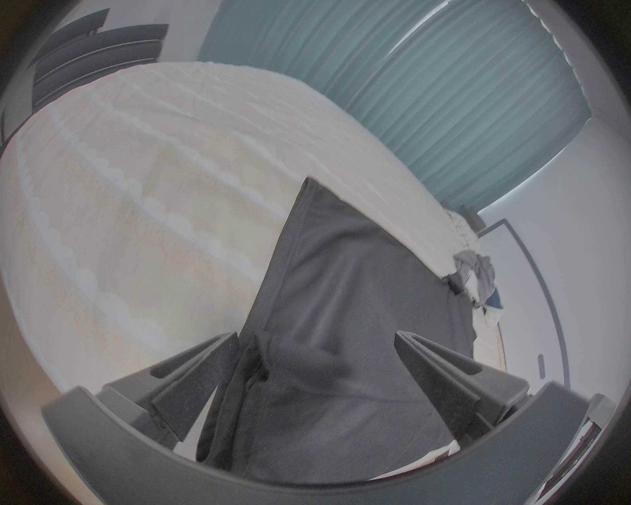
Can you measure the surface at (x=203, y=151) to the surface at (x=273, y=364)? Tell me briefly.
The surface at (x=203, y=151) and the surface at (x=273, y=364) sit about 22.1cm from each other.
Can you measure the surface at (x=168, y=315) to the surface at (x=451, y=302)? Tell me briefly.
The surface at (x=168, y=315) and the surface at (x=451, y=302) sit about 49.1cm from each other.
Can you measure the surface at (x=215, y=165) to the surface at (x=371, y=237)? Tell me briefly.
The surface at (x=215, y=165) and the surface at (x=371, y=237) sit about 21.9cm from each other.
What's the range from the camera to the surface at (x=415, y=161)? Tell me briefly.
The distance from the camera to the surface at (x=415, y=161) is 129.9cm.
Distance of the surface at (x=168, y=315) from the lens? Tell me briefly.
The surface at (x=168, y=315) appears at a camera distance of 8.5cm.
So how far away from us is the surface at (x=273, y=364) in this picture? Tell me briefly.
The surface at (x=273, y=364) sits 9.8cm from the camera.
